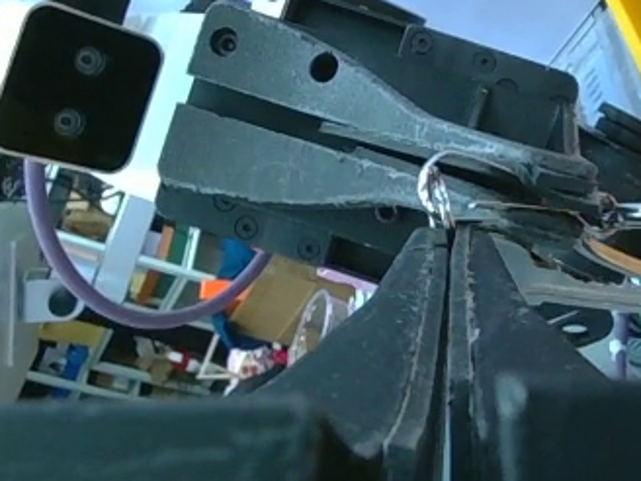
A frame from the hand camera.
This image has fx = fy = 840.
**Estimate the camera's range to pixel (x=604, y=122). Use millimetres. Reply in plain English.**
From the viewpoint of this photo, pixel (x=604, y=122) is 409mm away.

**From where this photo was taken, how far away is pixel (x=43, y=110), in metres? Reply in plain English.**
Pixel (x=43, y=110) has a depth from the camera of 0.236m.

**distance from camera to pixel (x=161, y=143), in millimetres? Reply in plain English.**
Seen from the camera, pixel (x=161, y=143) lies at a depth of 244mm.

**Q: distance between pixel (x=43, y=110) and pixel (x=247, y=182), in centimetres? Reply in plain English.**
The real-world distance between pixel (x=43, y=110) and pixel (x=247, y=182) is approximately 6.4cm.

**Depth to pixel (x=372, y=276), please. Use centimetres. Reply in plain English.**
The range from the camera to pixel (x=372, y=276) is 24.0cm.

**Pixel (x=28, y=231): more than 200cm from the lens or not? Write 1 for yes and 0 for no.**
0

